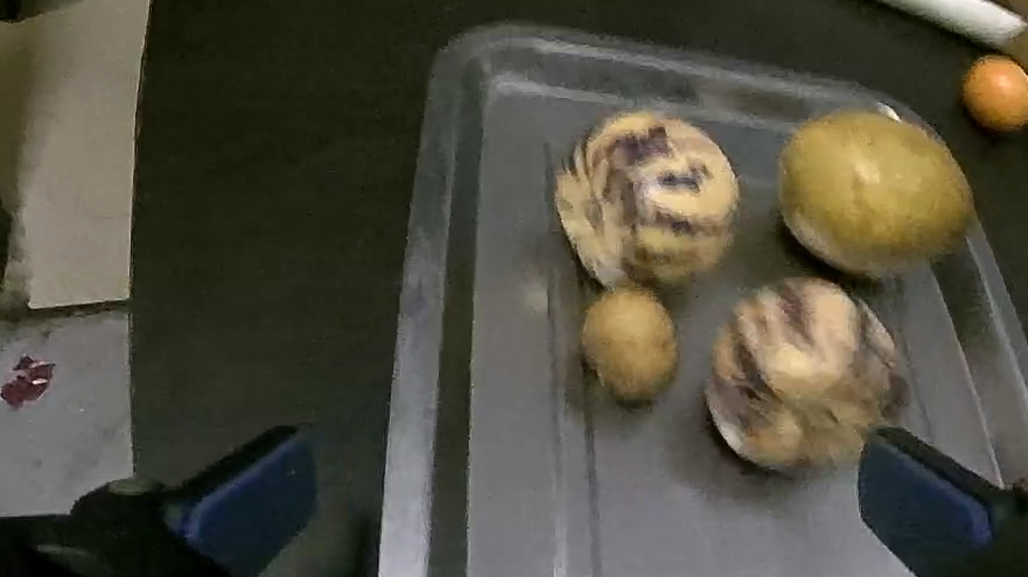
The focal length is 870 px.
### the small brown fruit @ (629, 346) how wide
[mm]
30 millimeters

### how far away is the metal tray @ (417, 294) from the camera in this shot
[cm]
23.0 centimeters

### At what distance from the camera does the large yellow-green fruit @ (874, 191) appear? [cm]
26.1 centimeters

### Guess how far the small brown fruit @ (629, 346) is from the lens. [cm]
22.8 centimeters

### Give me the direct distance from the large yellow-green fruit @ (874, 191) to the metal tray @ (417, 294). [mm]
142 millimeters

